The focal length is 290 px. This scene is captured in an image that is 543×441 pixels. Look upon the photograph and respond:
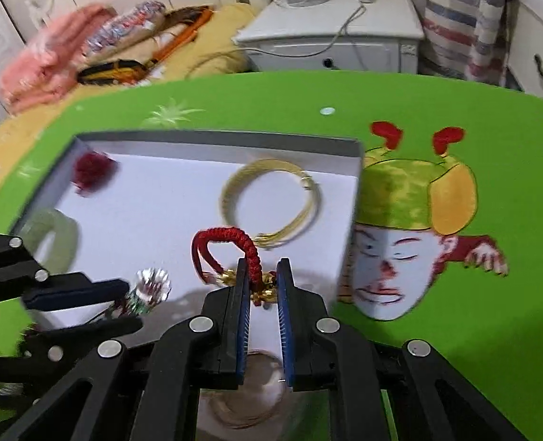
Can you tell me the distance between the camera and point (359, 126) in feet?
0.68

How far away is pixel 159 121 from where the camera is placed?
27.6 centimetres

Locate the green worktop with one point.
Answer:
[520,311]

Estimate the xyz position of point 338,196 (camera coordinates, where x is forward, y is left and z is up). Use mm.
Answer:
(174, -41, 14)

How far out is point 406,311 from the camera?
5.22 inches

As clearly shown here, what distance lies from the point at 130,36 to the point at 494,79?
105.3 centimetres

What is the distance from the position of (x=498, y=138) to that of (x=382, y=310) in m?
0.16

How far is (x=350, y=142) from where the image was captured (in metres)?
0.16

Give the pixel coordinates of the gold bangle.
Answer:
[271, 202]

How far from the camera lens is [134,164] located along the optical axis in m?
0.24

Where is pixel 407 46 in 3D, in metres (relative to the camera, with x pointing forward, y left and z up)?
(0.596, -0.357, 0.438)

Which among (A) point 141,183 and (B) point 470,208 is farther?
(A) point 141,183

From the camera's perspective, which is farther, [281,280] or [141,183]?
[141,183]

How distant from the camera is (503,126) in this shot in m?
0.17

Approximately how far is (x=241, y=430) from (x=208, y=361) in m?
0.08

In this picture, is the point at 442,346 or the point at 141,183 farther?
the point at 141,183

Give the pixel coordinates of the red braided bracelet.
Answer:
(232,247)

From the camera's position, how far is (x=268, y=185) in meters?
0.19

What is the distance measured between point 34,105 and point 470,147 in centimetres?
162.5

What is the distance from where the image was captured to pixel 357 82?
0.774 feet
